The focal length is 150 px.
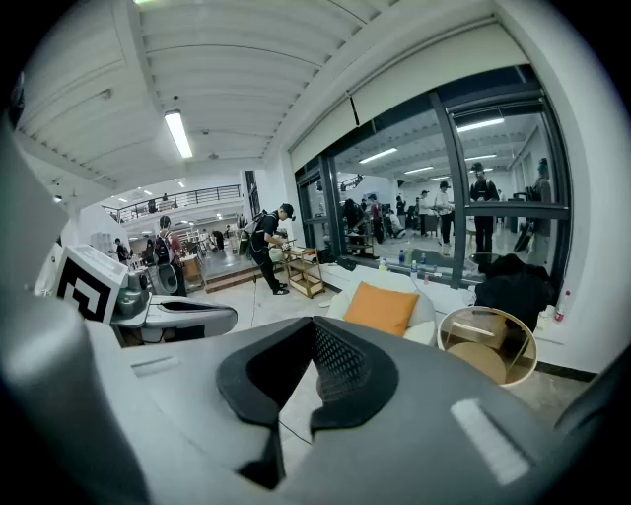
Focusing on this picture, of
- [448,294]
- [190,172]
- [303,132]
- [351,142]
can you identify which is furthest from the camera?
[190,172]

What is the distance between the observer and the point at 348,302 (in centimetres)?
130.1

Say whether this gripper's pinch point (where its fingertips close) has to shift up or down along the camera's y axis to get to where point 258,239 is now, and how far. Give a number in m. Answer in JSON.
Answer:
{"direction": "up", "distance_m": 0.207}

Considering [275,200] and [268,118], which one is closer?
[268,118]

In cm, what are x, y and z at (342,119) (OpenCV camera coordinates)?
(34.3, -158.9, 146.3)

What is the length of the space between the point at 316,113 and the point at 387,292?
2.377m

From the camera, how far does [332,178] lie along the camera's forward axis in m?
2.175

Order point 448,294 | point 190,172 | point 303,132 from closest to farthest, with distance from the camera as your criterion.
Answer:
point 448,294 < point 303,132 < point 190,172

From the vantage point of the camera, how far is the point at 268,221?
2034mm

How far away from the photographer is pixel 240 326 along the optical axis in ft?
5.467

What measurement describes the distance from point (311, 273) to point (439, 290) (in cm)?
181.0

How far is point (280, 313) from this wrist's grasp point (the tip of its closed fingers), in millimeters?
1953

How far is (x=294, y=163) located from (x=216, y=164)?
1911 millimetres

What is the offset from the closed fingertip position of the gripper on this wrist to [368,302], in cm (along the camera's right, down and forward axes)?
(44.5, 37.7, 103.3)

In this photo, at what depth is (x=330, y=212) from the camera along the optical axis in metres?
2.246

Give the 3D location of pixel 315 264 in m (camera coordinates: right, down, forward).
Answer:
(0.020, 0.218, 2.132)

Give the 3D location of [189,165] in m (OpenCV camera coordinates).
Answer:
(-2.825, -1.917, 2.511)

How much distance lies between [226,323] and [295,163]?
3.078 meters

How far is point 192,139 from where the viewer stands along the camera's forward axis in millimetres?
1762

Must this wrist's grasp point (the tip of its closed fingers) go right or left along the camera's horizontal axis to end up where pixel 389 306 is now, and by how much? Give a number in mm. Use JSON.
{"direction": "right", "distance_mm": 565}

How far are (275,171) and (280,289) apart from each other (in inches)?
96.45

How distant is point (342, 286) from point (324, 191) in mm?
1427

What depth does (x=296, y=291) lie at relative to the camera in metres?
2.369

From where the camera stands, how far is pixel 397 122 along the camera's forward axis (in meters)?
1.226

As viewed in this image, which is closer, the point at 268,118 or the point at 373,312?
the point at 373,312

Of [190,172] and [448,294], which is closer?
[448,294]

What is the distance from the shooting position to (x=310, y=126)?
1952 millimetres
